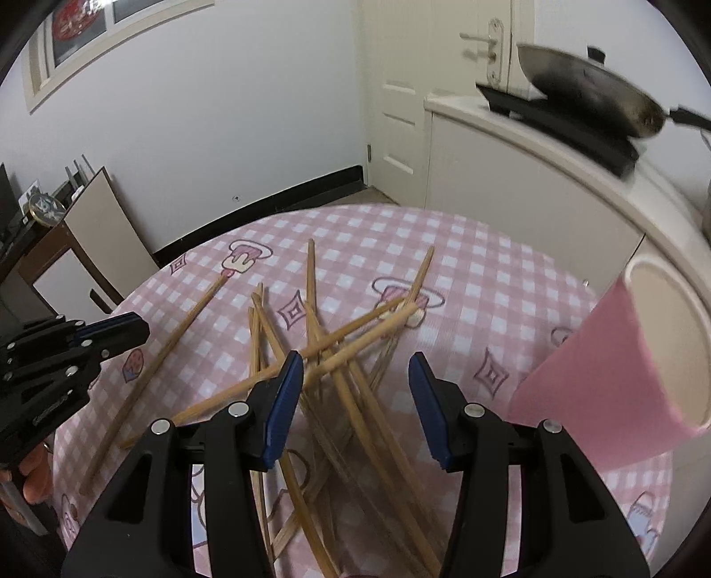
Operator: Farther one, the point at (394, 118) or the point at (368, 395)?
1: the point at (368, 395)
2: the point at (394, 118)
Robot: 2
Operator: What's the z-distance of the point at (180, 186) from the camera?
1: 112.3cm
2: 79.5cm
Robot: 1
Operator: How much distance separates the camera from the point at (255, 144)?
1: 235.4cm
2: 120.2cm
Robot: 2
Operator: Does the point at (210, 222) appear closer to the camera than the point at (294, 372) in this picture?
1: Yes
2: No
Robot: 2
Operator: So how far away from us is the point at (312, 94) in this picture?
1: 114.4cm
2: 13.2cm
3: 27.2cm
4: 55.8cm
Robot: 1
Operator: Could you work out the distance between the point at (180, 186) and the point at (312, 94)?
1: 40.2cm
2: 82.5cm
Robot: 2
